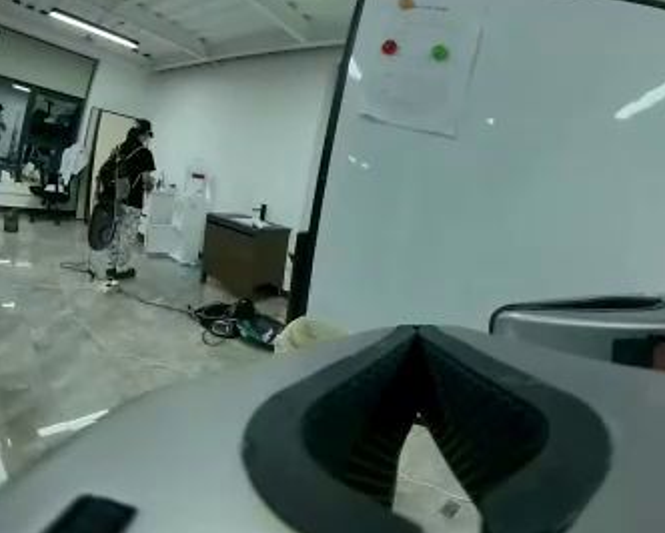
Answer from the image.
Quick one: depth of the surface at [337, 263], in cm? Around 61.5 centimetres
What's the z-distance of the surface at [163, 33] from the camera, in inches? Around 120.9 inches
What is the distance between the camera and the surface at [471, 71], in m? Around 0.425 metres
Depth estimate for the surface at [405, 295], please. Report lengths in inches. Around 22.1 inches
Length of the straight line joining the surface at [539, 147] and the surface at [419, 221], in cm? Around 25.3 centimetres
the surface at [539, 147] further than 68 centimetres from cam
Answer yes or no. No
